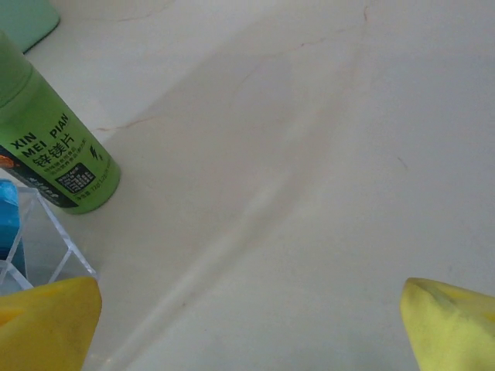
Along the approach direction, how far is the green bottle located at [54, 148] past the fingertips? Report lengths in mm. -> 86 mm
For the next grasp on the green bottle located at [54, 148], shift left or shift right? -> left
